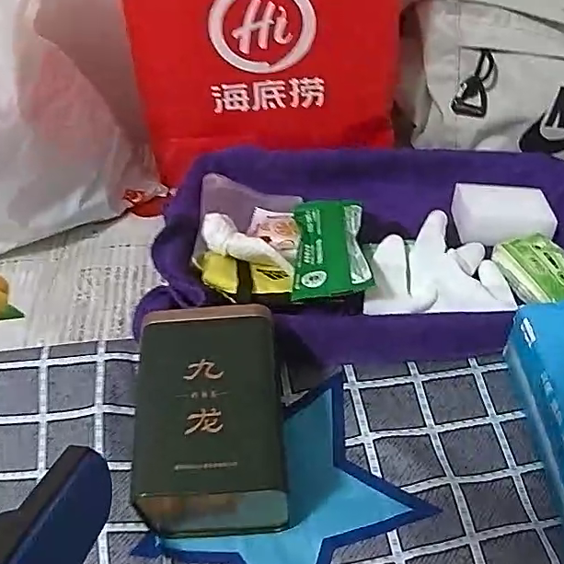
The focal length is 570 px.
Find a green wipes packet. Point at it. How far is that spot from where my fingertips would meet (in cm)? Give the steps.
Where the fingertips would meet: at (344, 439), depth ≈ 13.1 cm
Green wipes packet: at (328, 250), depth ≈ 39.8 cm
Ahead = object depth − fingertip depth = 39.8 − 13.1 = 26.7 cm
Right of the fingertips ≈ -1.2 cm
Down from the fingertips ≈ -6.4 cm
Straight-line distance = √(ahead² + right² + down²) = √(26.7² + (-1.2)² + (-6.4)²) = 27.5 cm
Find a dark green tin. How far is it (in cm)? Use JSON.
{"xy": [209, 416], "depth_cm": 27.8}
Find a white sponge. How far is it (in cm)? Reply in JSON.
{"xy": [503, 209], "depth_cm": 45.0}
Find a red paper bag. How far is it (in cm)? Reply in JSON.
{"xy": [264, 20], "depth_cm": 41.3}
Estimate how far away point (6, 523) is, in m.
0.07
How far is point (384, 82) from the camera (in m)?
0.47
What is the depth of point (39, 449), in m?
0.31
